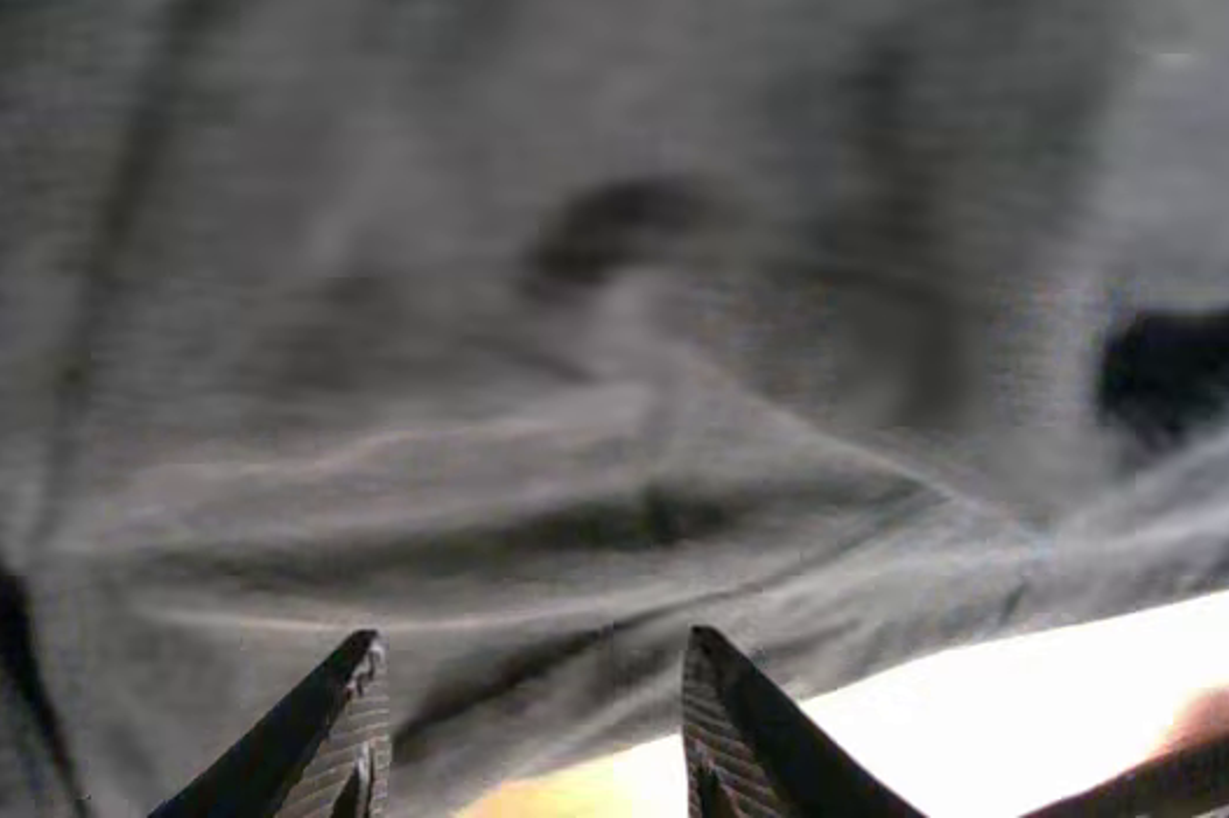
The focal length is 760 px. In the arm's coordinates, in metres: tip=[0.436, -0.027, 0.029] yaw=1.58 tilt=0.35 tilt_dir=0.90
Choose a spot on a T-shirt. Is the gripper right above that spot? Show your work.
T-shirt: pixel (521, 320)
Where the gripper would land: (465, 441)
Error right in the image ≈ 0.009 m
Error up in the image ≈ 0.023 m
Image right, in the arm's axes = (cos(yaw), sin(yaw)) = (cos(1.58), sin(1.58)) = (-0.009, 1.000)
Image up, in the arm's axes = (-sin(yaw), cos(yaw)) = (-1.000, -0.009)
Move = error right × image right + error up × image up = 0.009 × (-0.009, 1.000) + 0.023 × (-1.000, -0.009) = (-0.023, 0.009) m
Target = tip + move = (0.436, -0.027) + (-0.023, 0.009) = (0.413, -0.018) m
Distance to move = √((-0.023)² + 0.009²) = 0.025 m
Lined up (within 0.02 m)? 0.025 ≥ 0.02, so no
